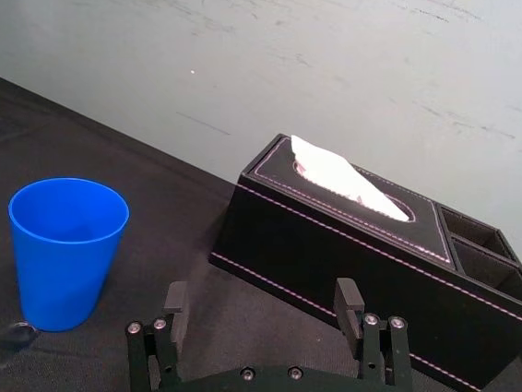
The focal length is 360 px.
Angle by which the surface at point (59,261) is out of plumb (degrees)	5 deg
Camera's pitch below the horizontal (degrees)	29 deg
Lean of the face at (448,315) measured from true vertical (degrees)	1 deg
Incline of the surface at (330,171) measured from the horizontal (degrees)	39 deg
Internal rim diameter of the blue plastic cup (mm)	60 millimetres
